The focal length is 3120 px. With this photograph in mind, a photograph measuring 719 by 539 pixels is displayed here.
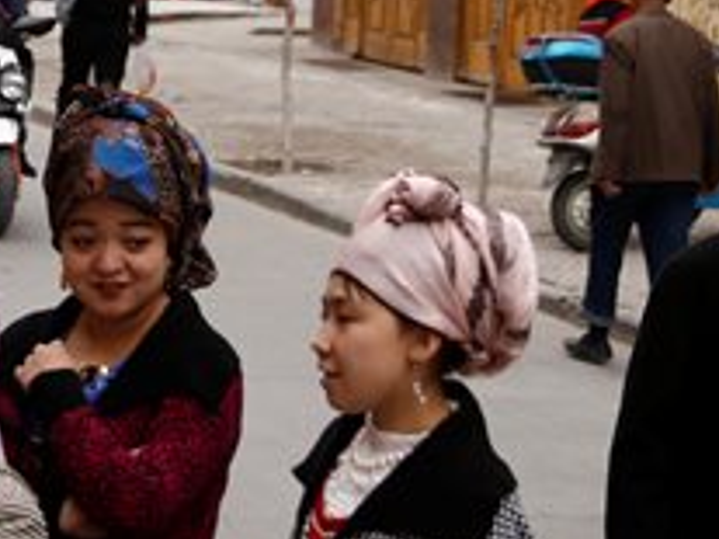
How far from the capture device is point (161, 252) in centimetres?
498

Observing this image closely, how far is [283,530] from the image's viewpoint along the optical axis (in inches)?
388

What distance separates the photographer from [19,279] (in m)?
14.9

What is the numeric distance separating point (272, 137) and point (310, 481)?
1804 centimetres

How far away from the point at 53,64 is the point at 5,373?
2375 centimetres

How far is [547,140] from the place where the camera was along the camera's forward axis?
1729 cm

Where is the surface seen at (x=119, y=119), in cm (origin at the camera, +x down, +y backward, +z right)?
(-24, -502, -39)

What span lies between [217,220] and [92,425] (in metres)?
13.3

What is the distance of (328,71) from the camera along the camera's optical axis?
95.8 ft

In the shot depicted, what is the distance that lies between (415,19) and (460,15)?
48.5 inches

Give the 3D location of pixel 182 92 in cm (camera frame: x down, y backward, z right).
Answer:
(-152, -2683, -152)

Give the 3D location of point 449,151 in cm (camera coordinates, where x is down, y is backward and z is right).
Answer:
(-84, -2220, 64)

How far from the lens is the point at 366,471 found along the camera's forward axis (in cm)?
458

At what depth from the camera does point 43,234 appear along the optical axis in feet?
55.2

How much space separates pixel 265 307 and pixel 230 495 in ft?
14.5

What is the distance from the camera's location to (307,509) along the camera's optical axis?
185 inches

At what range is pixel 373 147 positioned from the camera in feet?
73.1
